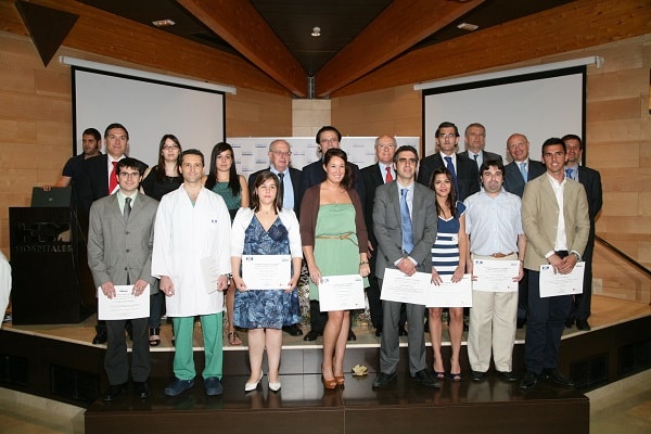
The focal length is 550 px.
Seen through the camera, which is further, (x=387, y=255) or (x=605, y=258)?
(x=605, y=258)

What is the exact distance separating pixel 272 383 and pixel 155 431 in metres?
0.77

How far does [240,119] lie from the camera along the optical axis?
867cm

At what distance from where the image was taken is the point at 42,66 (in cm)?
592

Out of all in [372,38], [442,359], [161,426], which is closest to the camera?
[161,426]

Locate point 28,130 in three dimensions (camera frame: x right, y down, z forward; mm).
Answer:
(-3153, -916, 5824)

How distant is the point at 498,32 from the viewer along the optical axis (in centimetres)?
709

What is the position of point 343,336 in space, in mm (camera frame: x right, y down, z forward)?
(118, 787, 3600)

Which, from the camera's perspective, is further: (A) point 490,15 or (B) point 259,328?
(A) point 490,15

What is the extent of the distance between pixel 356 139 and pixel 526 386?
461 cm

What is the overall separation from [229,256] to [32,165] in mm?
3515

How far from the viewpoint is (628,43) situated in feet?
19.5

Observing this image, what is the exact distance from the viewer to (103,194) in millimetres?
4359

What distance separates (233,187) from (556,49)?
463 centimetres

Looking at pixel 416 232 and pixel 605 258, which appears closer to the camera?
pixel 416 232

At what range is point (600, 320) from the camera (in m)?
4.94

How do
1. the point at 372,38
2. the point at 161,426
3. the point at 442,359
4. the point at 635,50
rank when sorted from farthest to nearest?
the point at 372,38 > the point at 635,50 > the point at 442,359 > the point at 161,426

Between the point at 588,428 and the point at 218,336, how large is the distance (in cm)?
247

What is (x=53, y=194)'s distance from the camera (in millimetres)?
4680

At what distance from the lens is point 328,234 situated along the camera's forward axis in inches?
139

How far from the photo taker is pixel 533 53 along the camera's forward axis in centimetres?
674

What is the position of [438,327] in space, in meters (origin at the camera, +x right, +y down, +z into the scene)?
(0.78, 0.76, 3.79)

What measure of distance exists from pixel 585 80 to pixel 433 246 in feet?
12.4
